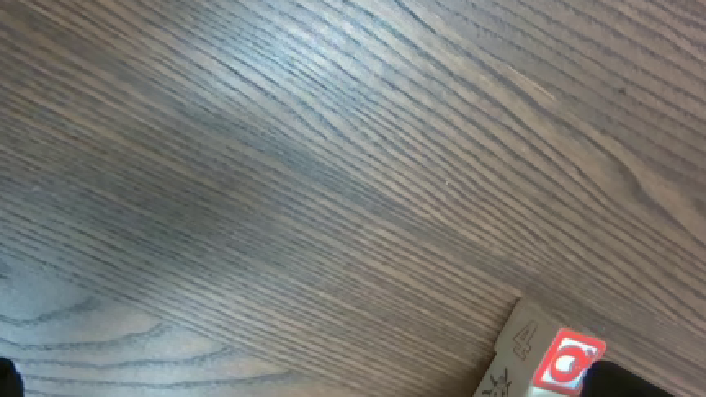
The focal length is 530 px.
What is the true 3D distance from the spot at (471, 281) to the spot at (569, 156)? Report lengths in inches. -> Approximately 2.9in.
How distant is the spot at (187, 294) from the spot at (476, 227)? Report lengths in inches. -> Approximately 5.2in.
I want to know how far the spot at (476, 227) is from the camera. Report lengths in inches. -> Approximately 9.9in.
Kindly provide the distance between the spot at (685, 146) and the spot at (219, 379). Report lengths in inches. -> Approximately 9.8in.
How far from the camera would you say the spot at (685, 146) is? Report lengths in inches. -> Approximately 10.9in.
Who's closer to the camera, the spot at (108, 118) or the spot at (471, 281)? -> The spot at (108, 118).
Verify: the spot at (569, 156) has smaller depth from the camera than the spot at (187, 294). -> No.
